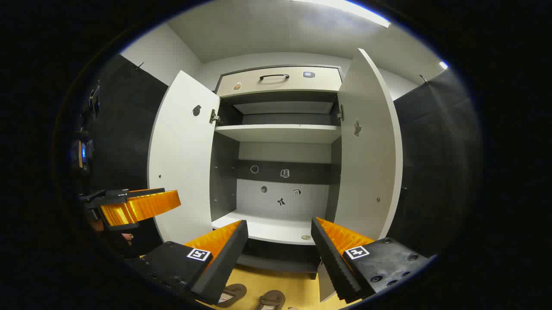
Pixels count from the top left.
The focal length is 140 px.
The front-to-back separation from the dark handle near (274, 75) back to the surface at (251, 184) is 26 cm.
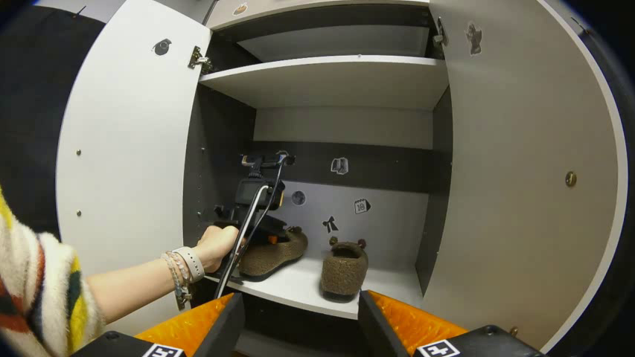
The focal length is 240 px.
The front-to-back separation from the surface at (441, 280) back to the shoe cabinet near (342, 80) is 19 cm.
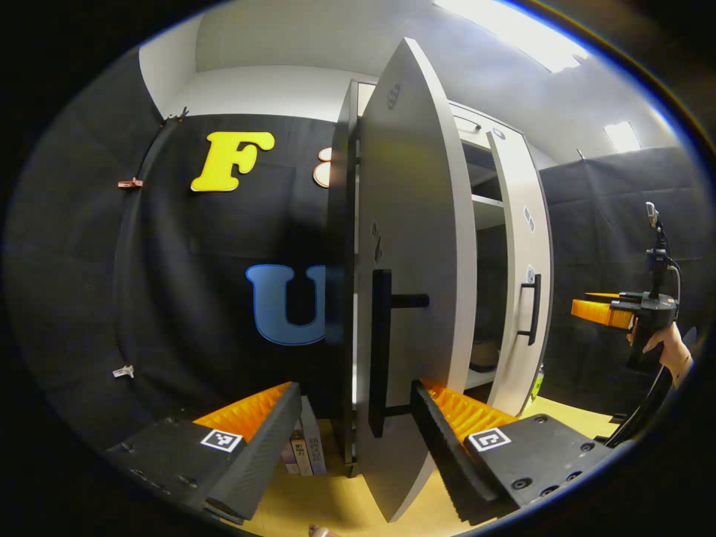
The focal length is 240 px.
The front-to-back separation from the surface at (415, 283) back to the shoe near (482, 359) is 31 cm.
